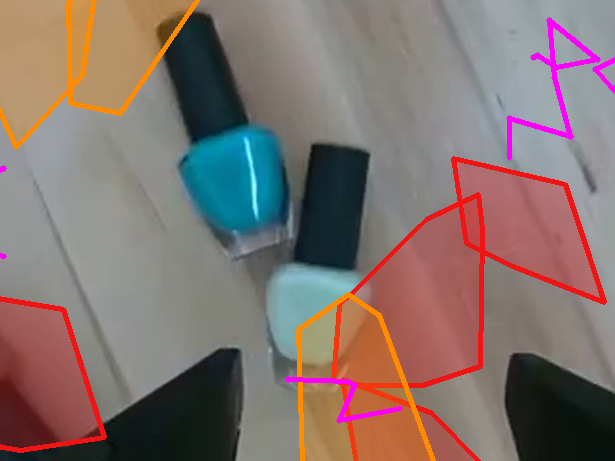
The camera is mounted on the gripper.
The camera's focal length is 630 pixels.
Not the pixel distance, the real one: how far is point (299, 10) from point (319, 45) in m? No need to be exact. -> approximately 0.01 m
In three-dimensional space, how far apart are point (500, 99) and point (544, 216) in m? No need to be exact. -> approximately 0.03 m
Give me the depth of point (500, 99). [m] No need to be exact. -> approximately 0.17 m
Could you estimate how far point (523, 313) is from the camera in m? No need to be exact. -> approximately 0.17 m
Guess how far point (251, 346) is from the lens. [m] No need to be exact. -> approximately 0.17 m
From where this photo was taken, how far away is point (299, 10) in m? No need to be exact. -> approximately 0.17 m
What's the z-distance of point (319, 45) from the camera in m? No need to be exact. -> approximately 0.17 m
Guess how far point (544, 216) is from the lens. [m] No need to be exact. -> approximately 0.17 m
